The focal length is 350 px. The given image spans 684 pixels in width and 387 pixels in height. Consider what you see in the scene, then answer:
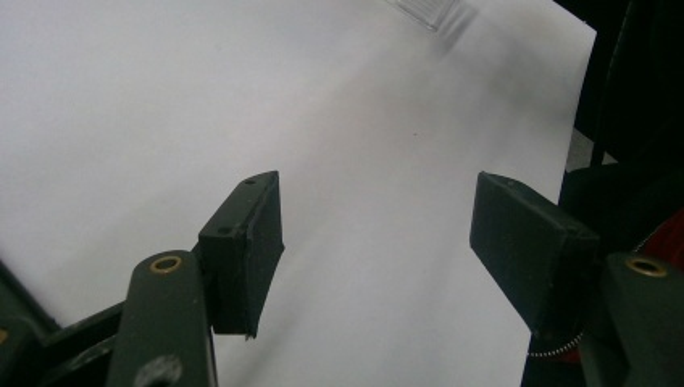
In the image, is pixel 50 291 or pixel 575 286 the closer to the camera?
pixel 575 286

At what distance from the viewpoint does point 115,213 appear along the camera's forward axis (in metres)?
0.153

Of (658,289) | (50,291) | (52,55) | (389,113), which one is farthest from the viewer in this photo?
(389,113)

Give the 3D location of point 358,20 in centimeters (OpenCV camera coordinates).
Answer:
(1.4, -14.3, 28.7)

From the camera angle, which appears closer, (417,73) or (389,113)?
(389,113)

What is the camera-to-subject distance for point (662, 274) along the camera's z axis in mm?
64

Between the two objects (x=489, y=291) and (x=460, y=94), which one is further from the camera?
(x=460, y=94)

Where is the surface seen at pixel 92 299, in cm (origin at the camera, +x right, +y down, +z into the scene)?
(-9.7, 4.1, 13.6)

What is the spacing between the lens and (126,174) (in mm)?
163

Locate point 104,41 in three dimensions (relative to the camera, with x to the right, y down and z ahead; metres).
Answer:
(-0.134, -0.086, 0.196)

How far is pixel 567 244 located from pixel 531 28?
40.5 cm

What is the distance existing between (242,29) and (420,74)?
0.137m

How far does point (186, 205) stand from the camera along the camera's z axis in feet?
0.543

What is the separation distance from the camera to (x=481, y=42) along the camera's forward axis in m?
0.335

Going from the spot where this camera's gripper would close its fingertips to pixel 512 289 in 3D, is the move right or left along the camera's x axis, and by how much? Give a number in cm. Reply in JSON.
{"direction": "right", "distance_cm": 3.3}

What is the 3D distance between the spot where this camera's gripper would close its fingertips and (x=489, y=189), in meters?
0.034

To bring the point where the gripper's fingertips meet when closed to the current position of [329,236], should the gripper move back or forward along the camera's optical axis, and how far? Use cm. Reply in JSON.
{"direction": "forward", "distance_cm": 7.1}

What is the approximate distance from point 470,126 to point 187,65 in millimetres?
200

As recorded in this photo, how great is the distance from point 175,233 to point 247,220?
0.099 metres

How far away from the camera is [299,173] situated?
0.640 feet

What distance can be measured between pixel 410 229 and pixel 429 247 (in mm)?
15

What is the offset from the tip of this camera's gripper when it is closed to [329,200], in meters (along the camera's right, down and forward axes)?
(-0.017, 0.002, 0.082)

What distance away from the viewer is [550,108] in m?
0.318

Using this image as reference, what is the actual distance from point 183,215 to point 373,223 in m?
0.097

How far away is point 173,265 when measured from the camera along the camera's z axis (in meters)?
0.072

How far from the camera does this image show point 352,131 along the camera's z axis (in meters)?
0.224

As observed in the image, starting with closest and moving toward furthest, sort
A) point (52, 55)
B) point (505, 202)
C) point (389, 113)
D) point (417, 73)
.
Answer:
1. point (505, 202)
2. point (52, 55)
3. point (389, 113)
4. point (417, 73)
